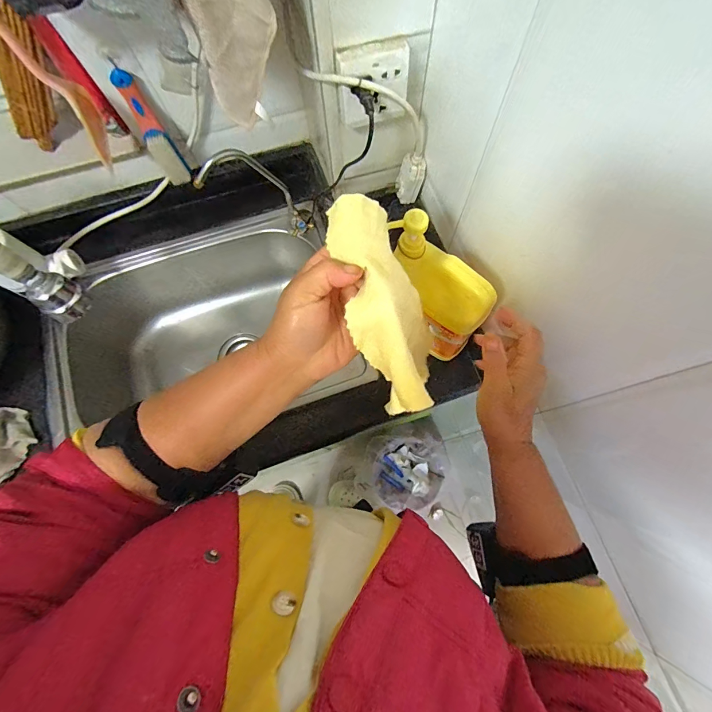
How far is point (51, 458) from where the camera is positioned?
0.295m

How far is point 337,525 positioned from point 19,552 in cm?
20.1

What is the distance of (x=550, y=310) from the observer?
397 millimetres

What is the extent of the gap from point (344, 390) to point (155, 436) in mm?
337

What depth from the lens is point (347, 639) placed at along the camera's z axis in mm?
201

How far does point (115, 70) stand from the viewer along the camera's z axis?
20.39 inches

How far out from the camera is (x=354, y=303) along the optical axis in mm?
282

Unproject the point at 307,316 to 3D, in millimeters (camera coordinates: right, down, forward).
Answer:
(-35, -30, 282)

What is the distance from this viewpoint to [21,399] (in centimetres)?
65.1

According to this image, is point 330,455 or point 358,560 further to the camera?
point 330,455

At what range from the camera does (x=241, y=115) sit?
1.412 ft

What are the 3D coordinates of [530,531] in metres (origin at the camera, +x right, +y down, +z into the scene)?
(0.163, 0.163, 0.322)

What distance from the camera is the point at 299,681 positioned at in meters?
0.186

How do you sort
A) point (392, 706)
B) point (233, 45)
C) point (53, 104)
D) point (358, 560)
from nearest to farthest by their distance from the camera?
point (392, 706) < point (358, 560) < point (233, 45) < point (53, 104)

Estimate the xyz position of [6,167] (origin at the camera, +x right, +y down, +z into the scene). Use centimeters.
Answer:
(-65.0, -35.2, 73.8)

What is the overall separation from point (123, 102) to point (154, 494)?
0.562m

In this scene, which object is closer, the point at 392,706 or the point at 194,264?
the point at 392,706

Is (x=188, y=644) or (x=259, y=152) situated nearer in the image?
(x=188, y=644)

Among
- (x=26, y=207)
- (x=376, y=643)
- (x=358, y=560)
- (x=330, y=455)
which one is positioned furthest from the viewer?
(x=330, y=455)

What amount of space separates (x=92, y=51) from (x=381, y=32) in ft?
1.202

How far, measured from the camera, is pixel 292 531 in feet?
0.936

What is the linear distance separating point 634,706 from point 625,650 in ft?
0.134

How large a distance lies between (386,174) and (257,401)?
0.487 meters
